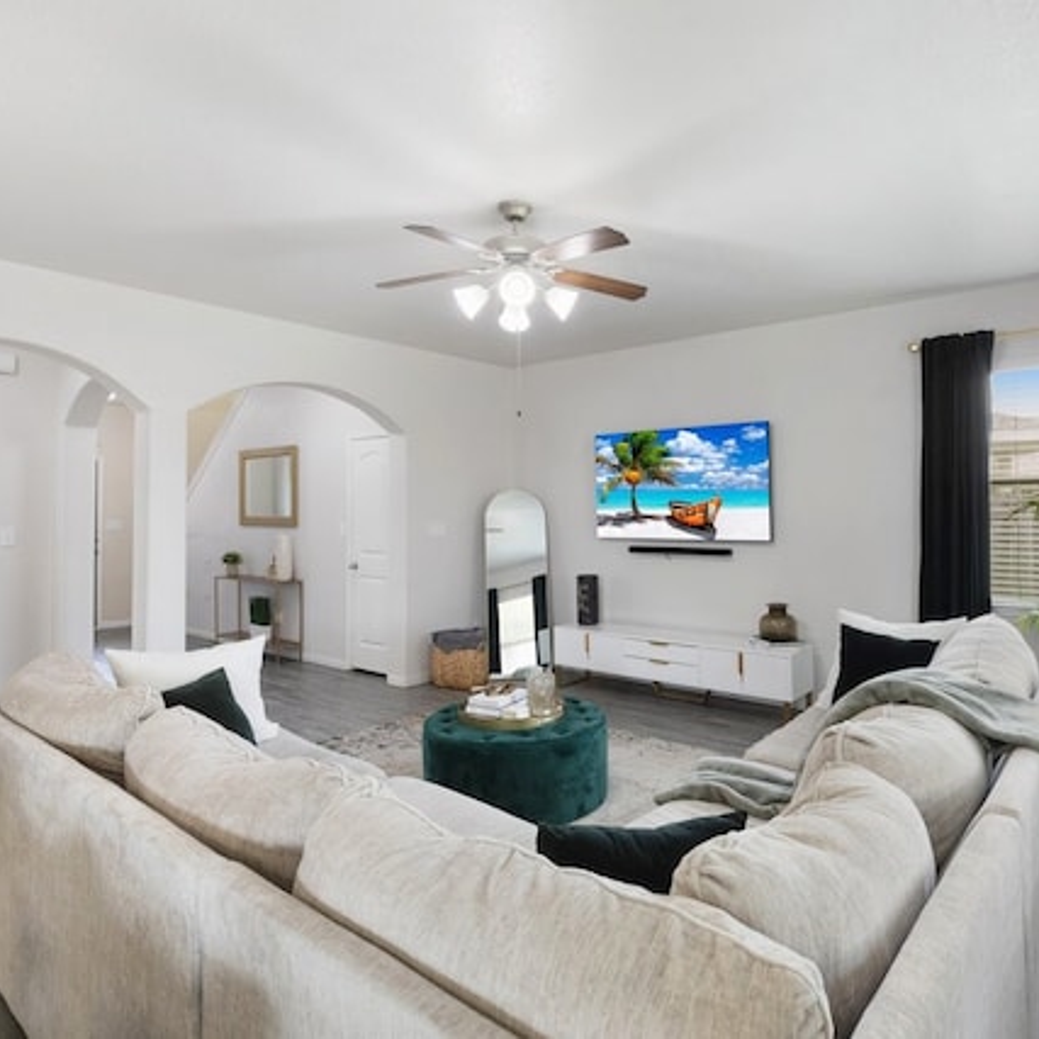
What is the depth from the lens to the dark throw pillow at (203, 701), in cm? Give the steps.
Opposite edges: (217, 668), (254, 744)
Actual size across the view ≈ 29.3 cm
Apparent size = √((254 - 217)² + (744 - 668)²) = 85 px
Focal length ≈ 750 px
Distance = focal length × actual size / apparent size = 750 × 29.3 / 85 = 258.5 cm
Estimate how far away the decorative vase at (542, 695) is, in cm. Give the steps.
Opposite edges: (539, 666), (545, 718)
Actual size across the view ≈ 23.7 cm
Apparent size = √((545 - 539)² + (718 - 666)²) = 52 px
Distance = focal length × actual size / apparent size = 750 × 23.7 / 52 = 341.8 cm
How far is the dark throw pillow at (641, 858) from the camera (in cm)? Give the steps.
Opposite edges: (536, 842), (745, 827)
Actual size across the view ≈ 36.4 cm
Apparent size = √((745 - 536)² + (842 - 827)²) = 210 px
Distance = focal length × actual size / apparent size = 750 × 36.4 / 210 = 130.0 cm
